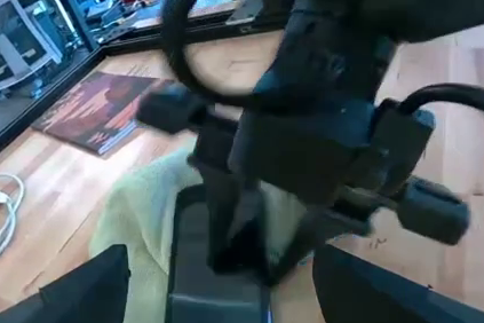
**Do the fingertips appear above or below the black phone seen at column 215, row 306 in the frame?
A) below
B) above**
B)

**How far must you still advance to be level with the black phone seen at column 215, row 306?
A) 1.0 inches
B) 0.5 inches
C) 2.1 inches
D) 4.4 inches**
D)

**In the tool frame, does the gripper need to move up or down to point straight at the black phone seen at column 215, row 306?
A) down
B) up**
A)

